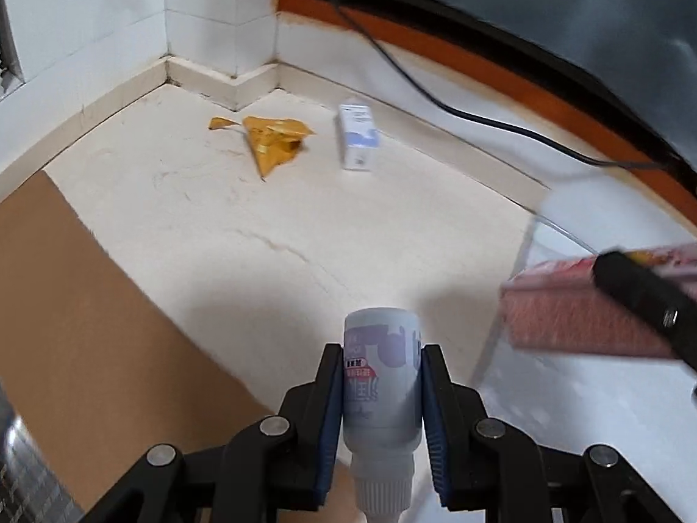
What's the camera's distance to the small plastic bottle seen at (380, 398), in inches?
Around 4.0 in.
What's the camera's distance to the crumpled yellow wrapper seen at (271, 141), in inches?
Around 14.6 in.
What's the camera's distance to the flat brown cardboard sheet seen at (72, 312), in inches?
Around 9.7 in.
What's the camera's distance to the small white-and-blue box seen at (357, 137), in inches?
Around 15.8 in.
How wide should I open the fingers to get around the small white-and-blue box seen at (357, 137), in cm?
Roughly 4.4 cm.
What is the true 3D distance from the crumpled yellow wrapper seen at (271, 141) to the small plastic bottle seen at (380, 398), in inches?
Straight line: 13.2 in.
